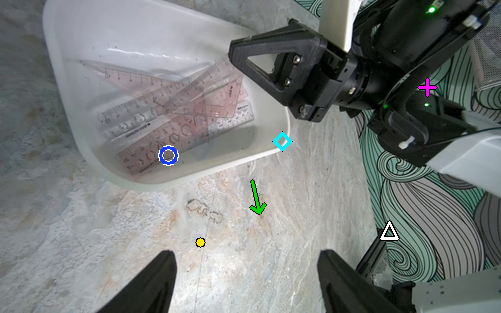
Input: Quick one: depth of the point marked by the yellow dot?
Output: approx. 22.6cm
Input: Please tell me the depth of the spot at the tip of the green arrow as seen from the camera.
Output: approx. 29.4cm
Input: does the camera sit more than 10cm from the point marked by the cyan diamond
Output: yes
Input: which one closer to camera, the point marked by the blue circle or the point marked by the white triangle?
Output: the point marked by the blue circle
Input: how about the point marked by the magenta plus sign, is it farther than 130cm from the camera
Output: no
